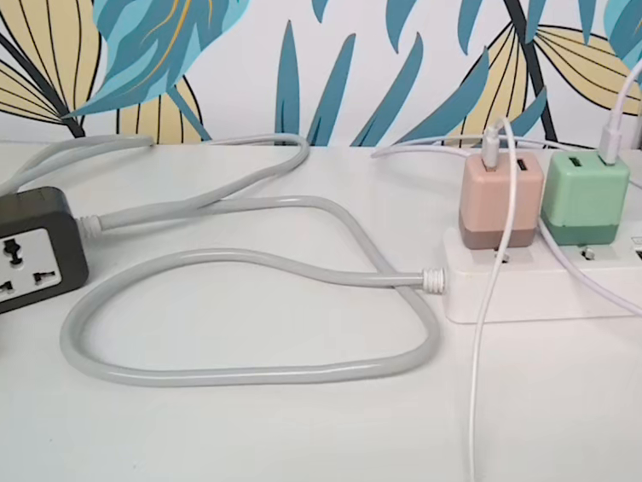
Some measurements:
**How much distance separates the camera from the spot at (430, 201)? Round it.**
43cm.

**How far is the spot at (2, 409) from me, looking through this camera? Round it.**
29cm.

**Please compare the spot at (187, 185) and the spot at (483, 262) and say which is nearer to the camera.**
The spot at (483, 262).

